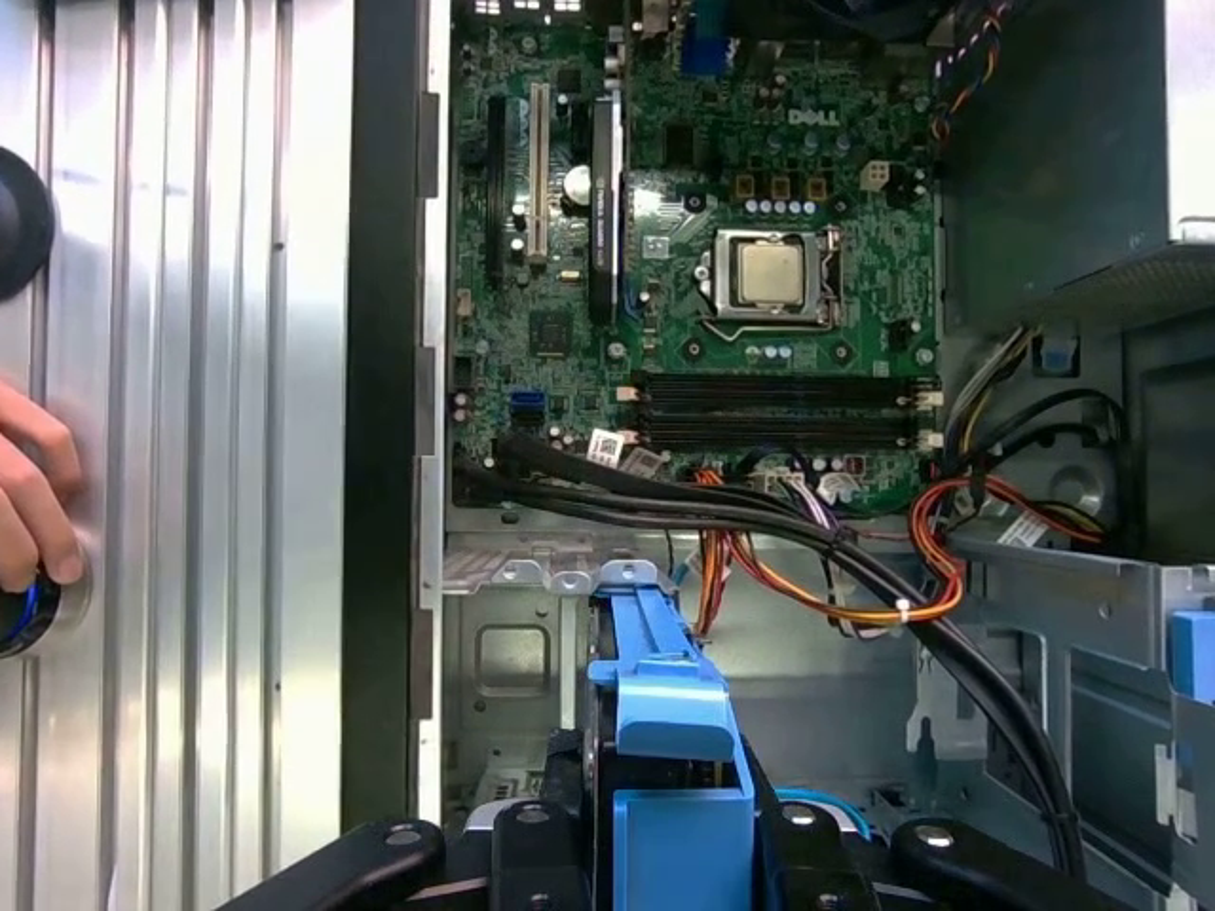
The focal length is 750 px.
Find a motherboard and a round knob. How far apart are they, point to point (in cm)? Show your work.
Motherboard: pixel (693, 228), depth ≈ 37.6 cm
Round knob: pixel (27, 209), depth ≈ 37.2 cm
Gap across the image ≈ 33.4 cm
Depth gap = 37.6 - 37.2 = 0.4 cm
Distance = √(gap across the image² + depth gap²) = √(33.4² + 0.4²) = 33.4 cm
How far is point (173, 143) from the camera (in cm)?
38.4
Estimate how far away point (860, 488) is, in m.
0.375
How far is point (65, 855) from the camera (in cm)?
37.0
